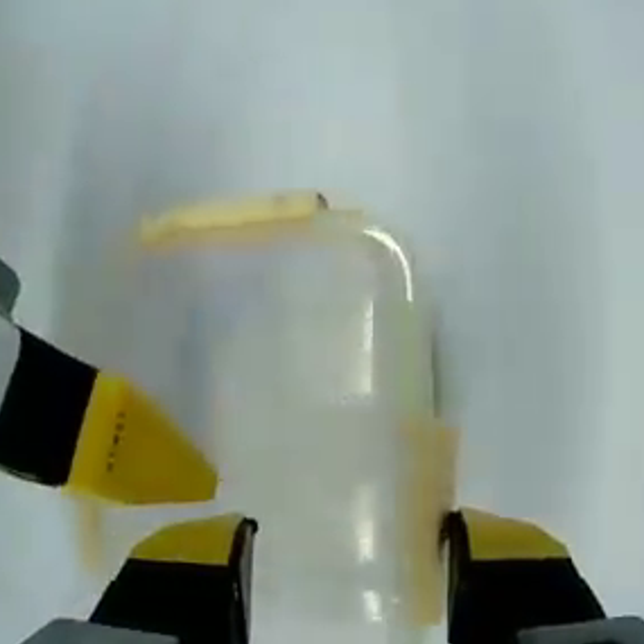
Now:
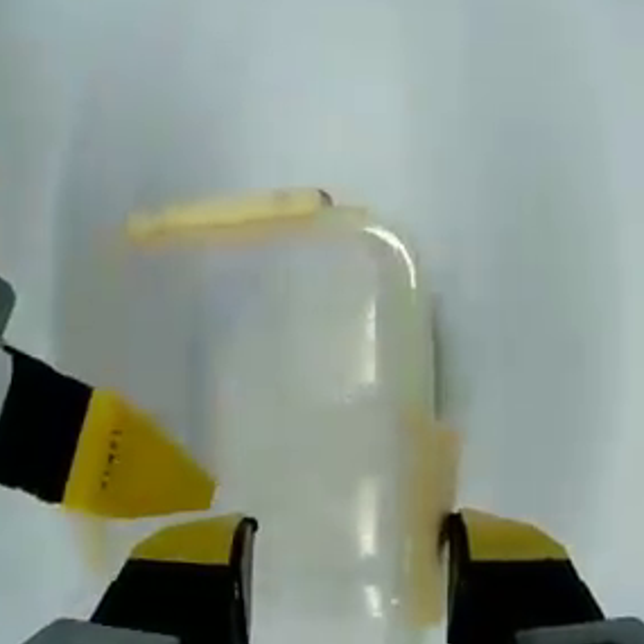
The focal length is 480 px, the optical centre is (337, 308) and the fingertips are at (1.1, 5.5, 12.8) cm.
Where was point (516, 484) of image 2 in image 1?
[513, 482]
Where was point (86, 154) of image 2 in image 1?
[87, 159]
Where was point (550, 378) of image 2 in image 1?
[533, 381]
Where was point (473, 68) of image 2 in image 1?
[459, 77]
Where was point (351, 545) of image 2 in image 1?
[350, 548]
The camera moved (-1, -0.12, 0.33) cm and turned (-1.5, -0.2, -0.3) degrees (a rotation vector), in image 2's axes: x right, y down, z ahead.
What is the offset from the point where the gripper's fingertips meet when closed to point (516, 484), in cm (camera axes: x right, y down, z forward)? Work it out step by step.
Match in image 1: (513, 482)
Lens distortion: too large to triangulate
Depth by eye: about 17.8 cm
Right of the camera: about 7.4 cm
Down from the camera: about 7.3 cm
From the fingertips = (right, down, depth) - fingertips = (7.4, 7.3, 17.8) - (1.1, 5.5, 12.8) = (6.3, 1.8, 5.0) cm
If I closed now, would that point be between the fingertips? no
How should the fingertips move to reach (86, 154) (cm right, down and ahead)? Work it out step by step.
Match in image 1: (87, 159)
Lens distortion: too large to triangulate
Depth by eye: about 23.1 cm
Right of the camera: about -13.9 cm
Down from the camera: about -8.6 cm
From the fingertips = (right, down, depth) - fingertips = (-13.9, -8.6, 23.1) - (1.1, 5.5, 12.8) = (-15.0, -14.1, 10.3) cm
If I closed now, would that point be between the fingertips? no
